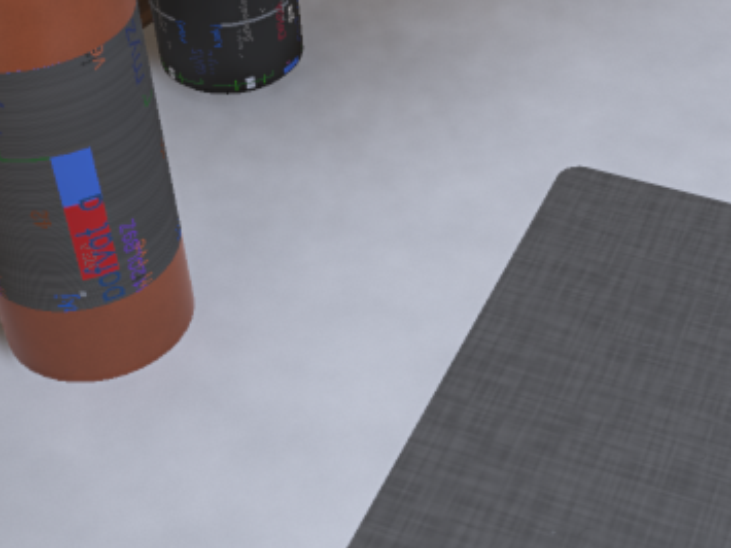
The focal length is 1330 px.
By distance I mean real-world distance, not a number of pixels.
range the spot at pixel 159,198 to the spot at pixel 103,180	3 centimetres
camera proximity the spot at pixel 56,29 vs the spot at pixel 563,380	The spot at pixel 56,29
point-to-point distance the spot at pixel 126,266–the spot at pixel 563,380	18 centimetres
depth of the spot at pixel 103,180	49 centimetres
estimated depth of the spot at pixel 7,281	52 centimetres
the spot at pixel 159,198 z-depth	52 centimetres
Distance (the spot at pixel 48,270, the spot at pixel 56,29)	10 centimetres
